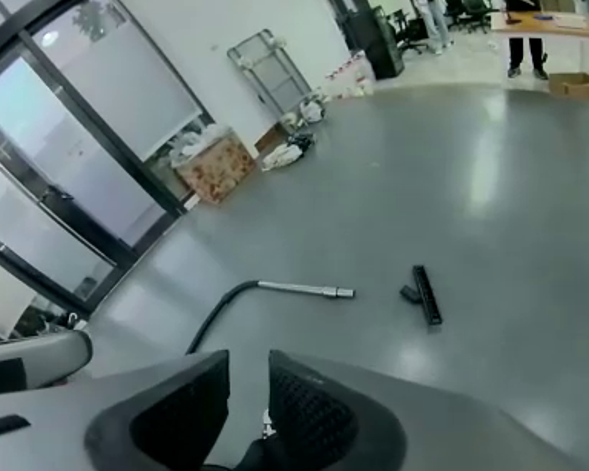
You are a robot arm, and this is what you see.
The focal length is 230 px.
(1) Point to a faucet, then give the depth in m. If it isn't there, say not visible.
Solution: not visible
(2) Point to a cardboard box, then give the depth in m. If it isn't there, say not visible.
Solution: (217, 171), 2.05m
(3) At what distance from the camera does pixel (267, 39) appear in m?
Solution: 2.12
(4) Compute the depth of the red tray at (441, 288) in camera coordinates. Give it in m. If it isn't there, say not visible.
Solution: not visible
